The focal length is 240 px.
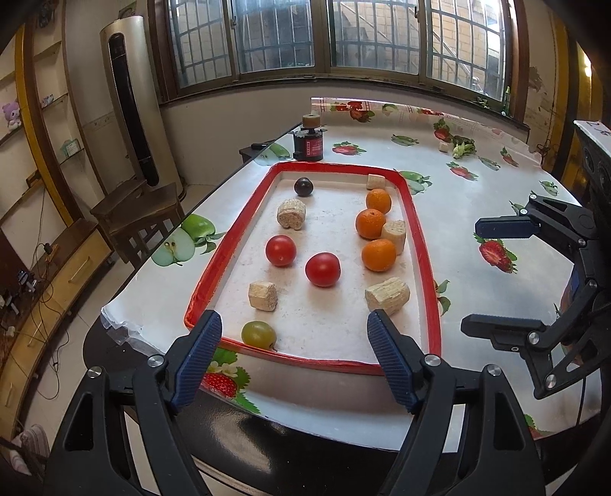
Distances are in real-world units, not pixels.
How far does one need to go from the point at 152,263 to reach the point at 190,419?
0.18 m

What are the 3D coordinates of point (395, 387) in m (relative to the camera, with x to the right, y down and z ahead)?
(0.039, 0.052, 0.073)

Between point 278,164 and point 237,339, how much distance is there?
0.922ft

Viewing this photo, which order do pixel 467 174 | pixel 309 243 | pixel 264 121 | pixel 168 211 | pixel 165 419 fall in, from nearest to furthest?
pixel 165 419 → pixel 309 243 → pixel 467 174 → pixel 168 211 → pixel 264 121

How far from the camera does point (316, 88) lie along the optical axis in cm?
119.3

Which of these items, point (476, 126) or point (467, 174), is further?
point (476, 126)

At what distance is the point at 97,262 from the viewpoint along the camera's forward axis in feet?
3.92

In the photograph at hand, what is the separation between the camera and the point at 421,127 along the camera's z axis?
1.852ft

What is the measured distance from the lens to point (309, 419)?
0.436ft

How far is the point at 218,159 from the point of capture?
1792 mm

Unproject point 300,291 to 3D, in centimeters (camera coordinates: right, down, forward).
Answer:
(0.6, 3.9, 22.0)

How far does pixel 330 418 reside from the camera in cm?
13.3

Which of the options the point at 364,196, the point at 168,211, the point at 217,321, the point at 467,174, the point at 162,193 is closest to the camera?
the point at 217,321

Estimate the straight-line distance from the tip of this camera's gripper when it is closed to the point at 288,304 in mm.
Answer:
82

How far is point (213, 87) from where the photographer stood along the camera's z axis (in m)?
1.44

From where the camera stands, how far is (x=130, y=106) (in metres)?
1.15

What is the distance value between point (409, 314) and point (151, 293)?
260 millimetres

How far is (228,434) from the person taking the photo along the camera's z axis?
12.4 centimetres

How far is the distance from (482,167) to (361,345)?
0.56m

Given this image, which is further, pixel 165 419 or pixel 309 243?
pixel 309 243

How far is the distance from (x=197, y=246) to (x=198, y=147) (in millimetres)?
1844

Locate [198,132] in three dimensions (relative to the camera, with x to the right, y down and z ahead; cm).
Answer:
(-77.6, -96.2, 164.2)

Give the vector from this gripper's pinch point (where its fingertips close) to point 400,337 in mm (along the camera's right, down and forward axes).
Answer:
(45, 2, -43)

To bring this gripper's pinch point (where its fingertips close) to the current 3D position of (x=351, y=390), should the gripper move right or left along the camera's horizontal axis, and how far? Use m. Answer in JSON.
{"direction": "right", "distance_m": 0.043}

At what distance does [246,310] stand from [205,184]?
2084 mm

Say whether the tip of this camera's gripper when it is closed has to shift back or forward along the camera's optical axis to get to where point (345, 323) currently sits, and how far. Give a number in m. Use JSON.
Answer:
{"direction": "forward", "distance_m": 0.062}
